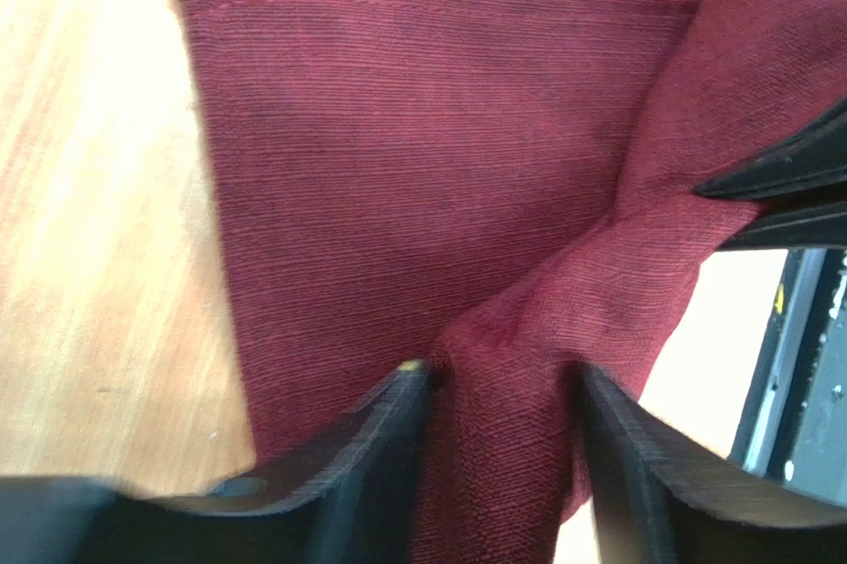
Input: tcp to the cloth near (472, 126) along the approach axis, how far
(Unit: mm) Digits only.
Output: 57
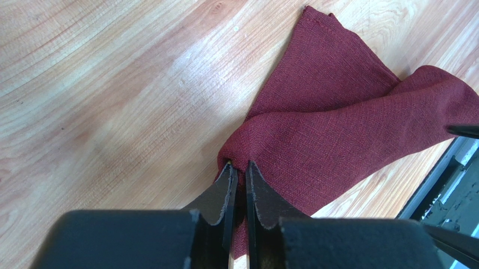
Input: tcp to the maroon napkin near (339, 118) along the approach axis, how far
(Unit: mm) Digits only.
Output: 38
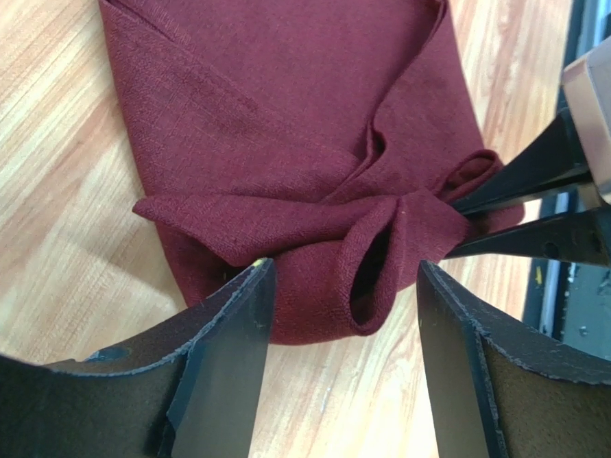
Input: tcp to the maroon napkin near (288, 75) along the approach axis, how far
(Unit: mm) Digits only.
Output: 140
